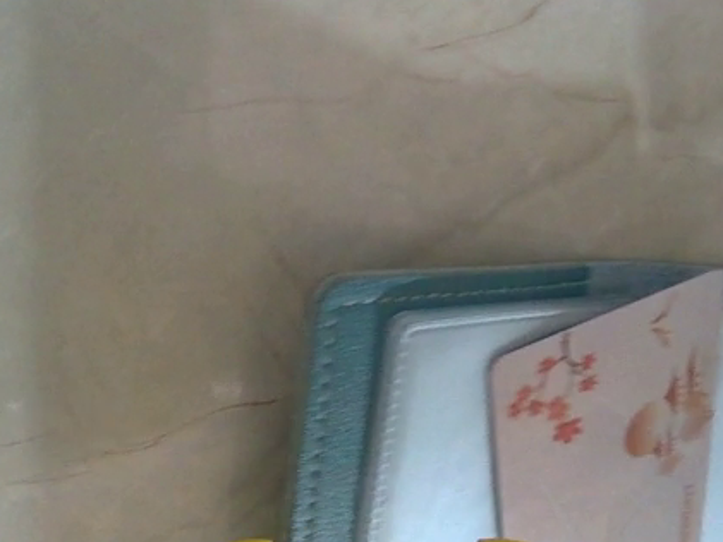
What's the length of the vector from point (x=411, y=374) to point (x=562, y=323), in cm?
2.9 centimetres

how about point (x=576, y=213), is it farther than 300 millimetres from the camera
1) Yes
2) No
2) No

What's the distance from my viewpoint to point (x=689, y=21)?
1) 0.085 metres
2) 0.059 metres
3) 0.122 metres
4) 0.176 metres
3) 0.122 metres

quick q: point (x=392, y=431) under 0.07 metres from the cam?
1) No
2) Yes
1) No

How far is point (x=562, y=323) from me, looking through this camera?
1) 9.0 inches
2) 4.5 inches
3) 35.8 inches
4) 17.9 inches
2) 4.5 inches

